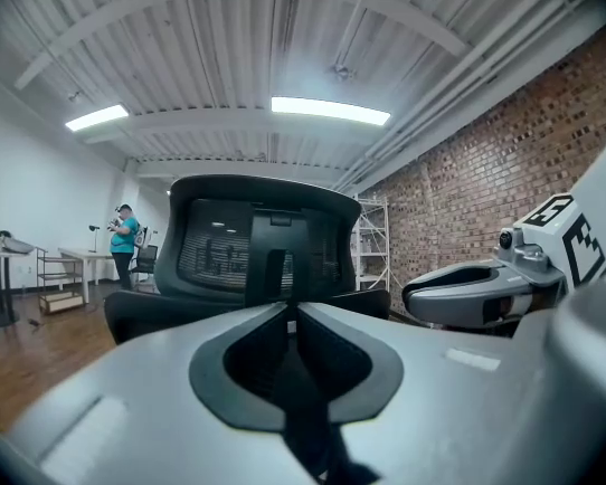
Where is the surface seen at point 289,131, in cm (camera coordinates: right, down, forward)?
(-18.8, -155.1, 204.3)

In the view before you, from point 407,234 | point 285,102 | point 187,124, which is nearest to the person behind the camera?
point 285,102

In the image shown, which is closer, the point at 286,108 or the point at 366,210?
the point at 286,108

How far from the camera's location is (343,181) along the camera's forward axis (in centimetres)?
367.7

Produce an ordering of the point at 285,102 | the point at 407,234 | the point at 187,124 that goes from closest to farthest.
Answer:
the point at 285,102 → the point at 187,124 → the point at 407,234

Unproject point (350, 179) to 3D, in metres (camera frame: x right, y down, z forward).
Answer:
(1.083, -1.407, 3.554)

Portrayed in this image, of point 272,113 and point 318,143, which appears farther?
point 318,143

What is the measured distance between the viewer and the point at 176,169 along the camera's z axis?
311.3cm

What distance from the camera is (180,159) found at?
3.096 m

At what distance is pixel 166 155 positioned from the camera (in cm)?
286.4

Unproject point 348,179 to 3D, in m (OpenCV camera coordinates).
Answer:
(1.039, -1.418, 3.584)

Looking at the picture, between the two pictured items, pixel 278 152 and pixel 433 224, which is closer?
pixel 433 224

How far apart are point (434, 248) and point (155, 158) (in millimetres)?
5683

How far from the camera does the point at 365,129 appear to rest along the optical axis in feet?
7.244

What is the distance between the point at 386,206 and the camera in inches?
111.67

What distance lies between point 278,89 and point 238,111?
668 mm

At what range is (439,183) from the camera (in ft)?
5.760

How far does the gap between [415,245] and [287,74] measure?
9.336 feet

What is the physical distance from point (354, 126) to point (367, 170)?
3.575 ft

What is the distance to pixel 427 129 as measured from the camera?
1.747 metres

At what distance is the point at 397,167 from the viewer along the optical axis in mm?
2492

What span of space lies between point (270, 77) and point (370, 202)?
7.936ft

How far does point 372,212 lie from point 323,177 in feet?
4.868
